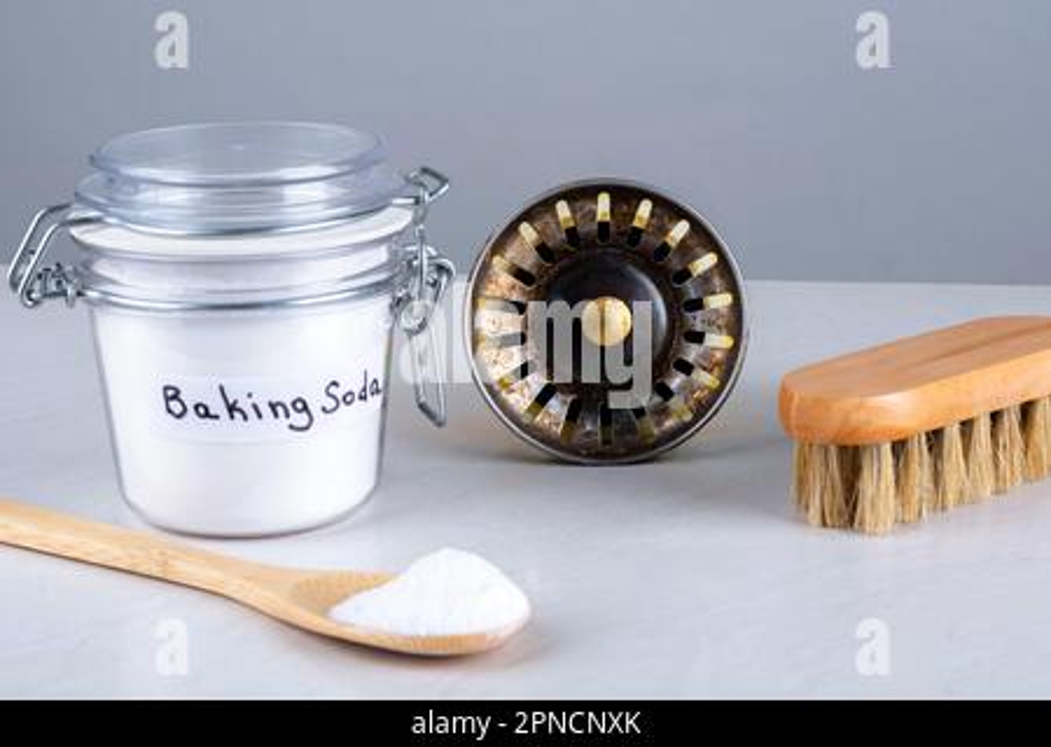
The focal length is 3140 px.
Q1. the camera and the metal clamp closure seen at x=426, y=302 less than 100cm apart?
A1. Yes.

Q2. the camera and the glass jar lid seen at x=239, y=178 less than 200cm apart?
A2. Yes.

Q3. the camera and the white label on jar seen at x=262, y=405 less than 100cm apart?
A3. Yes.

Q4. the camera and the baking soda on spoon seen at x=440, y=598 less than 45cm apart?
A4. No.

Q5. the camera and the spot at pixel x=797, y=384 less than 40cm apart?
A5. No.

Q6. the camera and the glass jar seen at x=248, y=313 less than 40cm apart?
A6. No.

